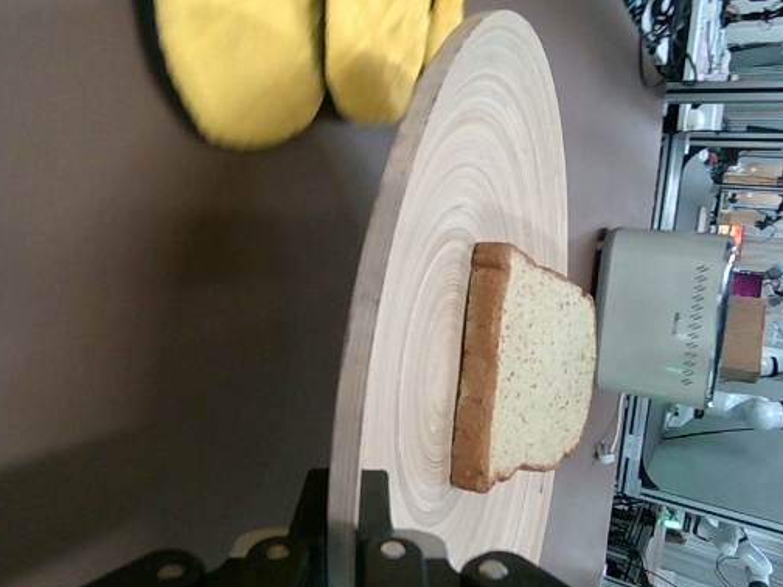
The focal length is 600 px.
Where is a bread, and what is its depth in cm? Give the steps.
Location: (525, 361)
Edge pixels: (516, 472), (538, 265)
Apparent size = √((538 - 516)² + (472 - 265)²) = 208 px
Real size ≈ 10.2 cm
Depth = focal length · real size / apparent size = 600 · 10.2 / 208 = 29.4 cm
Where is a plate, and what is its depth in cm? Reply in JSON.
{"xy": [466, 225], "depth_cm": 26.2}
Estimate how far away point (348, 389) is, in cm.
13.9
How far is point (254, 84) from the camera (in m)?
0.229
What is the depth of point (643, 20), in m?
0.990
